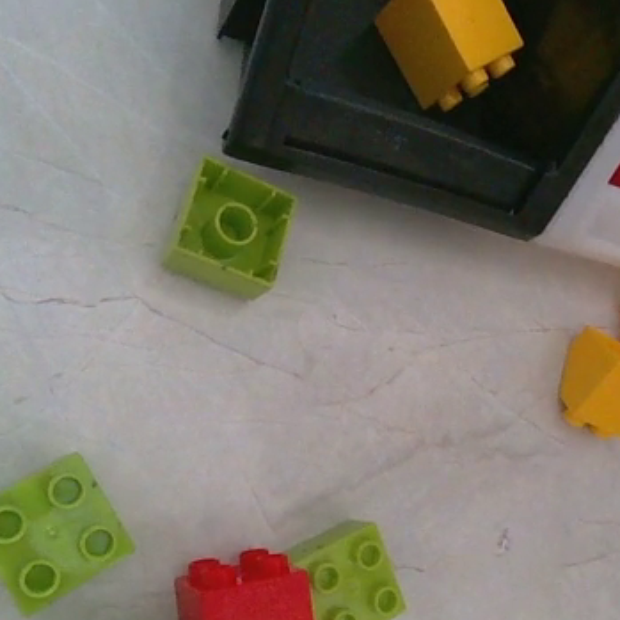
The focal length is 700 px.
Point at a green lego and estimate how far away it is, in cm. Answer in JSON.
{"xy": [357, 594], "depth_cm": 22.0}
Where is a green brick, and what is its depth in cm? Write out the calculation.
Pixel: (48, 532)
Edge pixels: (19, 482), (79, 584)
Span in the image = √((79 − 19)² + (584 − 482)²) = 118 px
Actual span ≈ 3.1 cm
Distance from the camera = focal length × actual span ÷ span in the image = 700 × 3.1 ÷ 118 = 18.4 cm
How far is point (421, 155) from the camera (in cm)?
22.6
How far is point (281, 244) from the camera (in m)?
0.216
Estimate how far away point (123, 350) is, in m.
0.212
